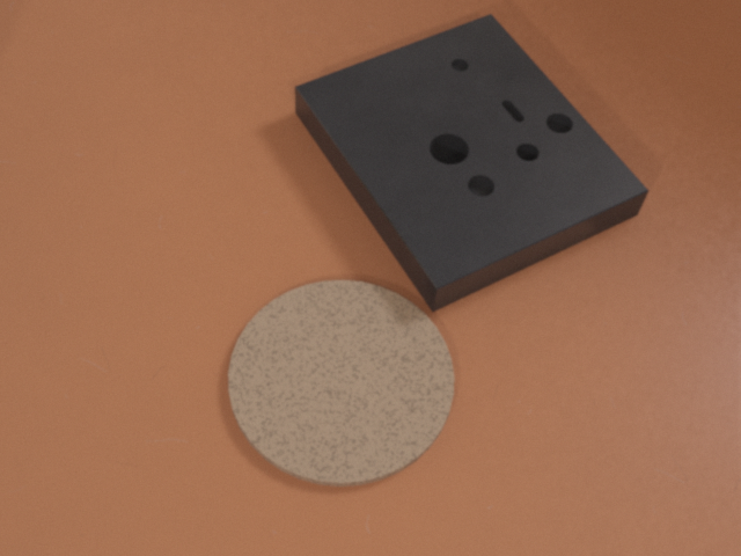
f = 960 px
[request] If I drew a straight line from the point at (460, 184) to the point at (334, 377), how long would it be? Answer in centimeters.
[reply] Roughly 11cm.
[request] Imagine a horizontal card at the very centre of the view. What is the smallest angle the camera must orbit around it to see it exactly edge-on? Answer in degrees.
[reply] Roughly 57°.
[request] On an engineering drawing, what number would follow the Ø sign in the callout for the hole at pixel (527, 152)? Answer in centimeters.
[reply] Roughly 1cm.
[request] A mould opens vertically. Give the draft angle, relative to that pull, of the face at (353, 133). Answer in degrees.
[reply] Roughly 90°.
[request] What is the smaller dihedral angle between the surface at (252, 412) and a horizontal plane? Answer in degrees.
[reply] Roughly 0°.
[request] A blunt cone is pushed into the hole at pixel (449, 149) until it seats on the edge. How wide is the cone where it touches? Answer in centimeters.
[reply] Roughly 2cm.
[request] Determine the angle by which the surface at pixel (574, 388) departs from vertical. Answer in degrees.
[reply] Roughly 90°.
